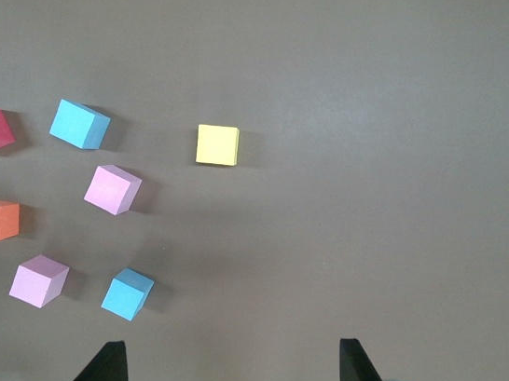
Find the true width of the pink block near (38, 282). Use m.
Answer: About 0.082 m, judging by the image.
will need to grip the yellow block near (216, 141), how wide is it
Use m.
Answer: My estimate is 0.063 m.
Depth estimate for the yellow block near (216, 141), please. Use m.
Answer: The yellow block near (216, 141) sits about 0.577 m away.
